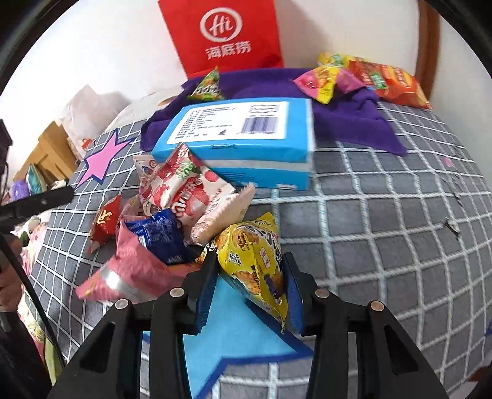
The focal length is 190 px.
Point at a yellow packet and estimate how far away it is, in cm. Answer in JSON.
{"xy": [248, 247], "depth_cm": 9.7}
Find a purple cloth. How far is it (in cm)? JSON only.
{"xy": [351, 118], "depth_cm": 17.9}
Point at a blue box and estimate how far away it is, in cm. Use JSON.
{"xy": [260, 141], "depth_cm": 14.3}
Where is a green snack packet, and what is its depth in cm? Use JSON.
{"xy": [207, 90], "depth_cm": 27.8}
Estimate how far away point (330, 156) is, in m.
0.20
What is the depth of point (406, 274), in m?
0.11
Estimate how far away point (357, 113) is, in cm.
22.0
